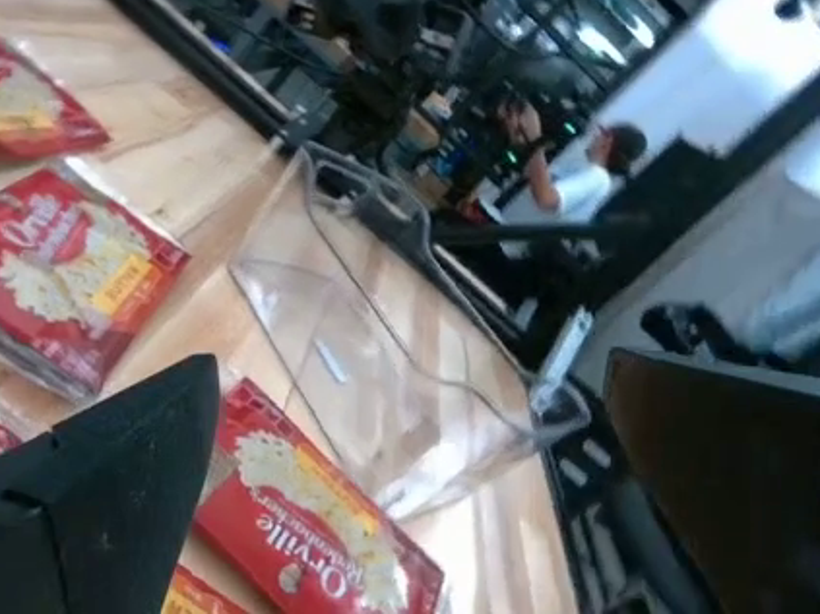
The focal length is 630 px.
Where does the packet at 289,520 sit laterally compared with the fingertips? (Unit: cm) That's 4.0 cm left.
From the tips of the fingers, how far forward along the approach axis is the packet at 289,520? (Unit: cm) That'd be 14.2 cm.
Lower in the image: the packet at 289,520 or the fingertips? In the image, the packet at 289,520 appears lower than the fingertips.
